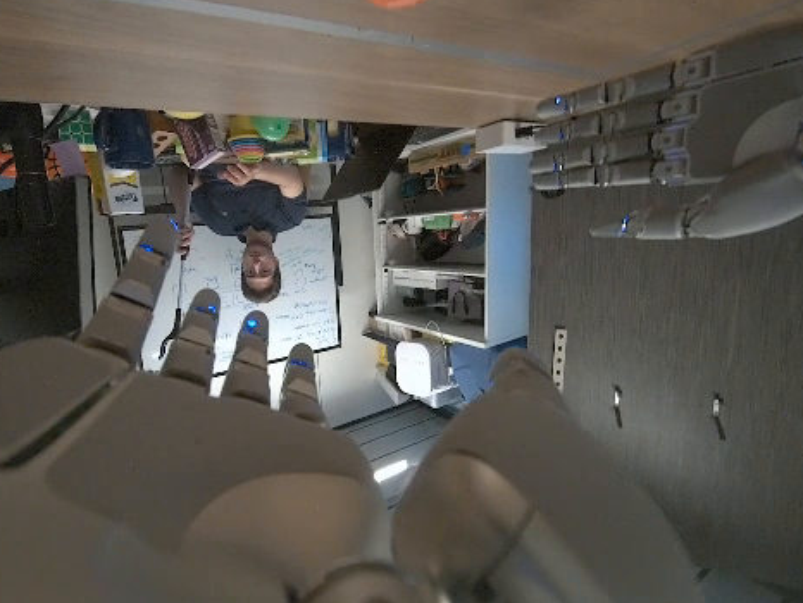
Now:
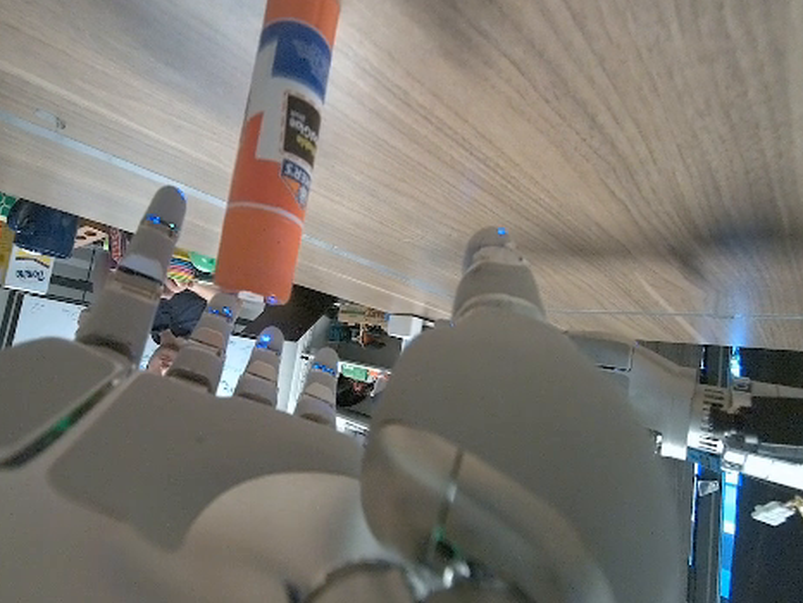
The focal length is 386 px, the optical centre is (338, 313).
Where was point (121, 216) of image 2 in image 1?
[189, 90]
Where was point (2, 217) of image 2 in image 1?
[88, 147]
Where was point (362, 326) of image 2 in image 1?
[437, 171]
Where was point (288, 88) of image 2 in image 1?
out of view
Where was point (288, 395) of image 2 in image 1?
[373, 265]
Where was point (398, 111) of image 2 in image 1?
out of view
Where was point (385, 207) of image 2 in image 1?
out of view
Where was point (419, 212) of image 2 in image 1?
out of view
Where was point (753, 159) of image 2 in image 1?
out of view
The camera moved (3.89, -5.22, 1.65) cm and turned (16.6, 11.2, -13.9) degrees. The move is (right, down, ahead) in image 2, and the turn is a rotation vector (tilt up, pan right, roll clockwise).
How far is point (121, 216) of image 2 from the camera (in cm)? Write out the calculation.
Same point in image 1: (189, 90)
Lens distortion: small, but non-square pixels can throw off triangulation
Depth by eye ≈ 49.6 cm
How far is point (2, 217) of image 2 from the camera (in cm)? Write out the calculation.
Same point in image 1: (88, 147)
Lens distortion: small, but non-square pixels can throw off triangulation
Depth by eye ≈ 68.3 cm
